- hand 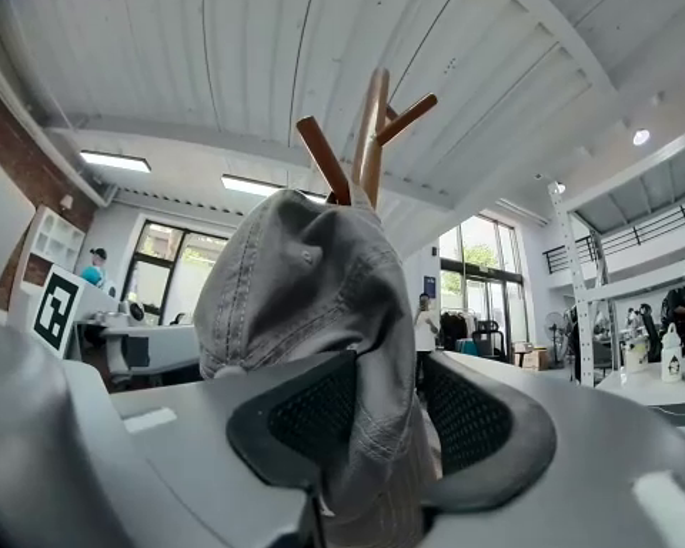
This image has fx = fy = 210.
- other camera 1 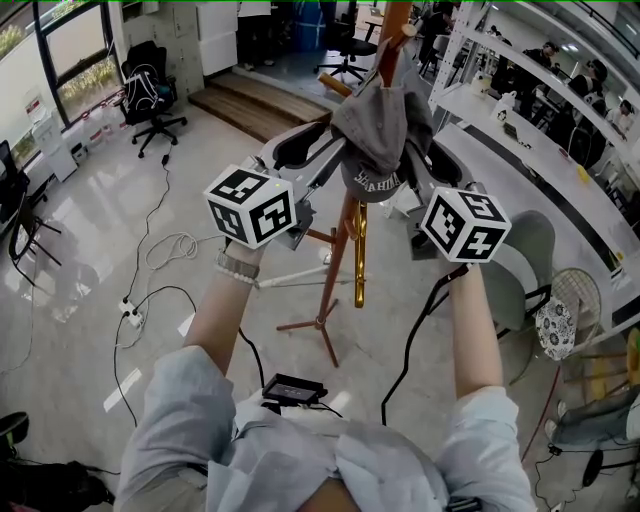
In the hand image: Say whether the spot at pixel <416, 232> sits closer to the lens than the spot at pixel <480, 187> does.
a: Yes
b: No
b
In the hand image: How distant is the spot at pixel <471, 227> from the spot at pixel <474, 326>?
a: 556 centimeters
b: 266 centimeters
b
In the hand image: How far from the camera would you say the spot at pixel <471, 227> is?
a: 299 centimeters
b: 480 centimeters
b
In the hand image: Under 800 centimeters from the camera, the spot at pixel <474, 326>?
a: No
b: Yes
b
